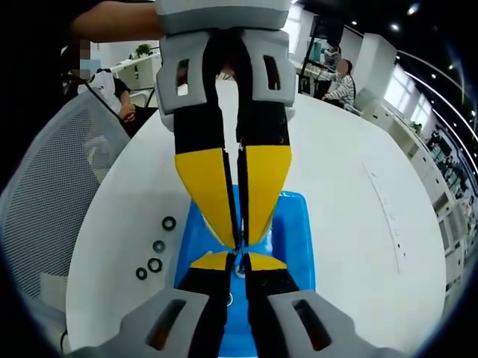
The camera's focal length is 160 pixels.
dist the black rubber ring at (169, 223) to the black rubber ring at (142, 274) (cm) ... 8
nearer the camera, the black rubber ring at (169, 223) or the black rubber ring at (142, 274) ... black rubber ring at (142, 274)
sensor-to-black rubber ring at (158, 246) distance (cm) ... 16
